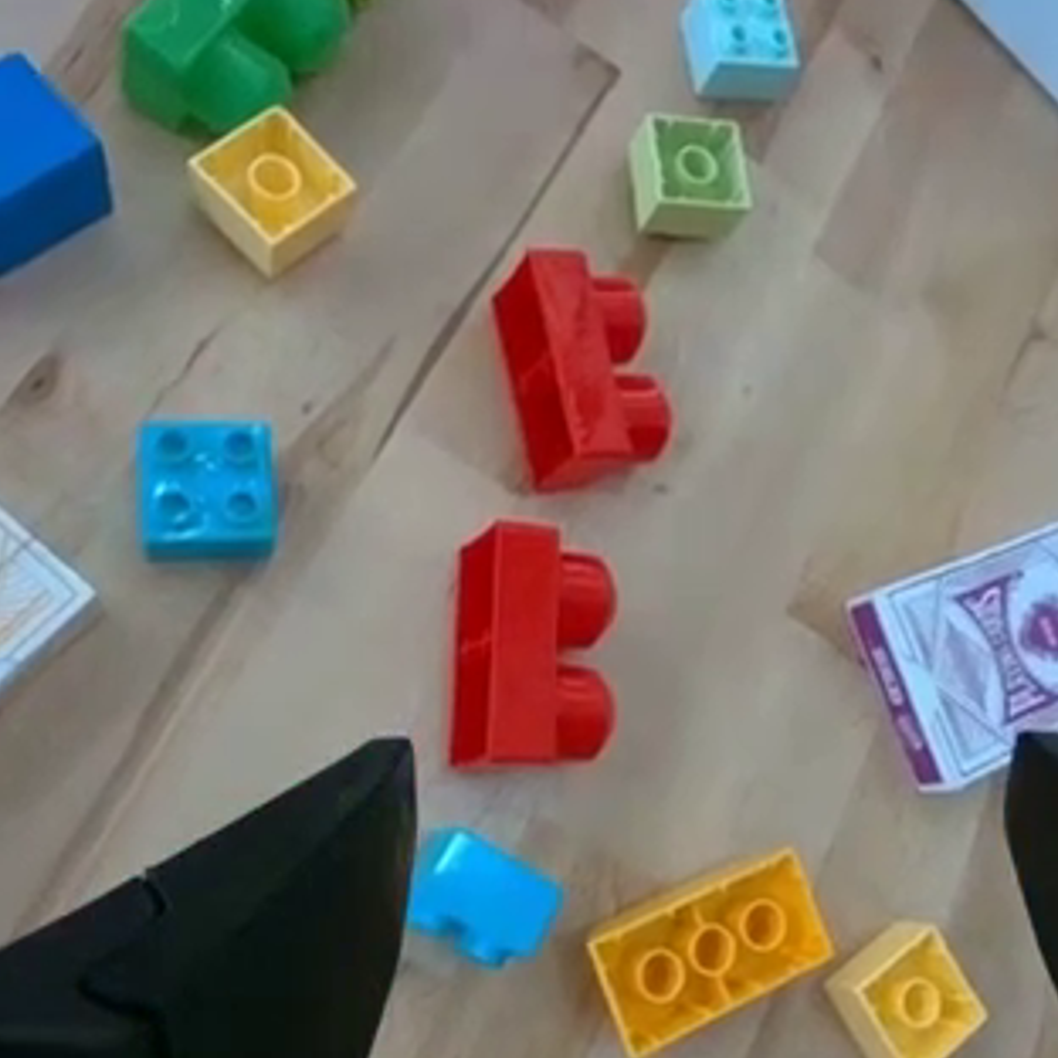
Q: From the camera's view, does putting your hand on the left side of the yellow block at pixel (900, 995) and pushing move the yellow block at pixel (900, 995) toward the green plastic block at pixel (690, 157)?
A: No
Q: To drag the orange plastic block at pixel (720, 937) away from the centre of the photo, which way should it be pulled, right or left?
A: Right
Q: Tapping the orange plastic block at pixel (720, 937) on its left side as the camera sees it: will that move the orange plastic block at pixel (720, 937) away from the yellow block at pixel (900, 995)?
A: No
